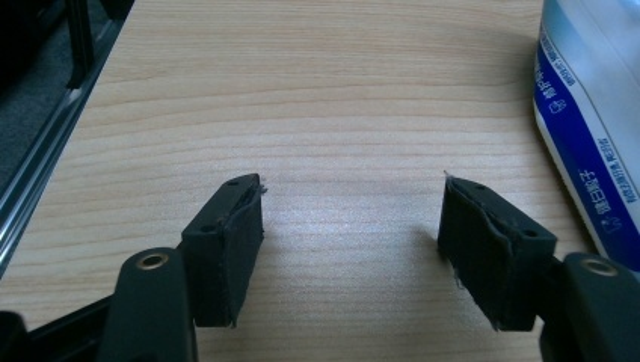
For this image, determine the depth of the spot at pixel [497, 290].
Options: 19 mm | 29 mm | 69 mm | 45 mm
69 mm
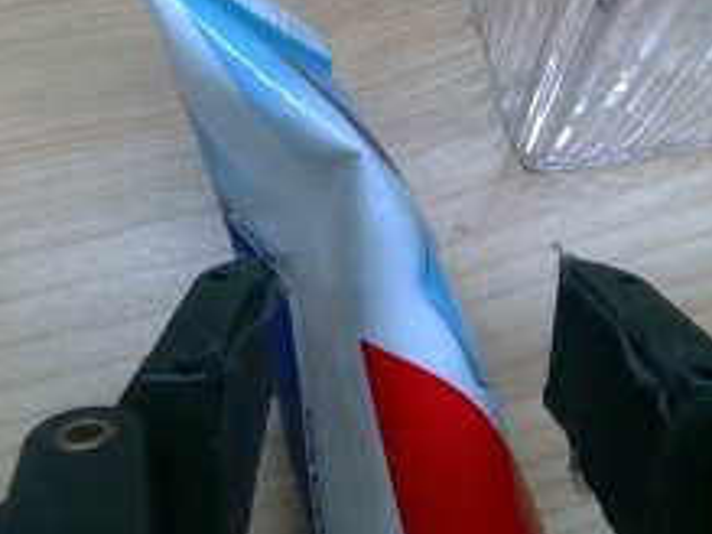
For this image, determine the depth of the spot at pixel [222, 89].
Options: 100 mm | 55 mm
100 mm
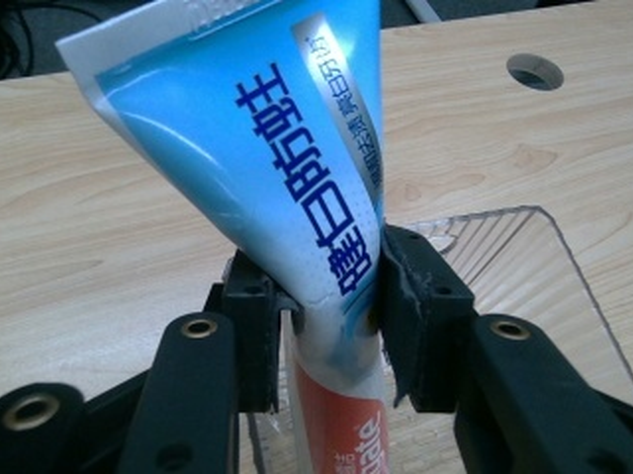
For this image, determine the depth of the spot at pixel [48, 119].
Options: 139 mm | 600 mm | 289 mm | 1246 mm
289 mm
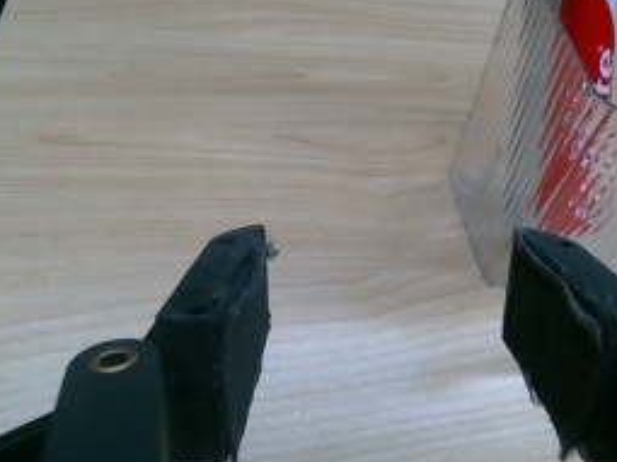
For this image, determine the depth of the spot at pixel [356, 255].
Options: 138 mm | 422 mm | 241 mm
241 mm
